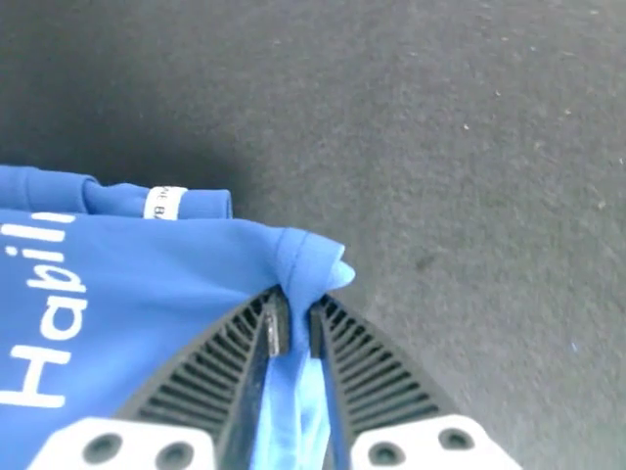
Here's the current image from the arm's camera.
Work out how far the blue shirt @ (147, 283) is from the camera's viewpoint. Report lengths in mm. Leave out the unit. Answer: 145
Less than 400 mm between the lens and the spot at (498, 167)? Answer: Yes.
Find the distance between the spot at (359, 430) and the camera. Report lengths in mm. Leave out the unit. Answer: 81
What's the camera's distance to the spot at (479, 191), in mm? Leave out the unit. Answer: 191
